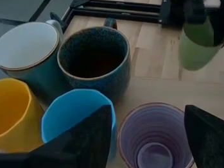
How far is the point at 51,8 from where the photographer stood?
2.30 m

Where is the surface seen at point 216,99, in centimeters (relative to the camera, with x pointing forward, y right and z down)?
(34.3, 18.0, 2.7)

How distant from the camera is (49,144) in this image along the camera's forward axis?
6.9 centimetres

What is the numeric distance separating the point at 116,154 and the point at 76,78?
136 millimetres

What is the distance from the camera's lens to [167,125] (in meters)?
0.25

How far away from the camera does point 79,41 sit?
1.046 feet

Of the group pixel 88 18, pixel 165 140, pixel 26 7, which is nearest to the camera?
pixel 165 140

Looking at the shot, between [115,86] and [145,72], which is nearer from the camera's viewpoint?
[115,86]

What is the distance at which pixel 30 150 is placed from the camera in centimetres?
31.6

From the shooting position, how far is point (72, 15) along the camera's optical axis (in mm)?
753

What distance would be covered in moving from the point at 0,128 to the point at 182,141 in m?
0.25

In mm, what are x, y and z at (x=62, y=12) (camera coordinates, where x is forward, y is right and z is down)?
(2239, -516, -757)

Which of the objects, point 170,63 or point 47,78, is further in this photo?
point 170,63

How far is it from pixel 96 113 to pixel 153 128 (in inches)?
7.14

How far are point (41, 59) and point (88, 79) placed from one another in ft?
0.24

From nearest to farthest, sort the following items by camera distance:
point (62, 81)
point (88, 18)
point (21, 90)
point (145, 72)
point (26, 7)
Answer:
point (21, 90), point (62, 81), point (145, 72), point (88, 18), point (26, 7)

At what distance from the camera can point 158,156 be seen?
0.937 ft

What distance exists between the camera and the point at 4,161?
1.48 inches

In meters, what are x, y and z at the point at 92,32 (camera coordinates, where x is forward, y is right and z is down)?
(0.321, -0.029, -0.078)

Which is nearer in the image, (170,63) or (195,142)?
(195,142)

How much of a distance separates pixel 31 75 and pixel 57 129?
82 millimetres

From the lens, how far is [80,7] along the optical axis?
760 millimetres
